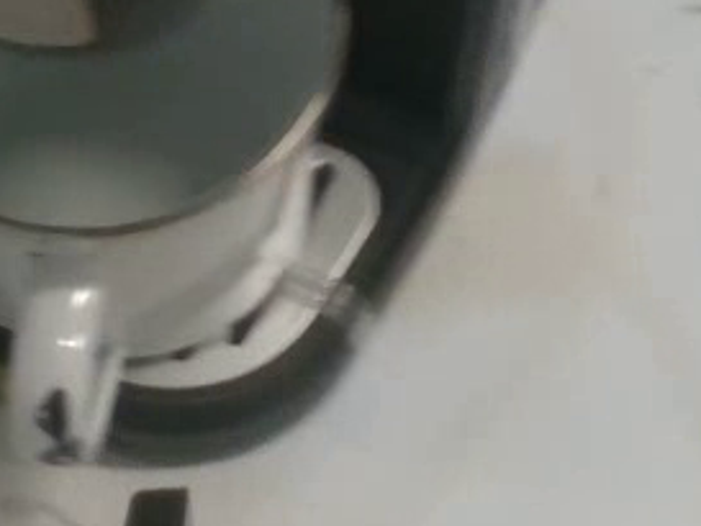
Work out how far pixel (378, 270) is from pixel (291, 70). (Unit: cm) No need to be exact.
They're about 8 centimeters apart.
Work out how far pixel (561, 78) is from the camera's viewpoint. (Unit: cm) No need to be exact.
Looks like 38 centimeters.
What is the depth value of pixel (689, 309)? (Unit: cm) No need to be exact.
The depth is 36 centimeters.
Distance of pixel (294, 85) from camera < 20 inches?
Yes
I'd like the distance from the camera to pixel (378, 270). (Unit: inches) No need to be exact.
It's about 13 inches away.
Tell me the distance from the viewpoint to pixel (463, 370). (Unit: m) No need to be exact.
0.35 meters from the camera.
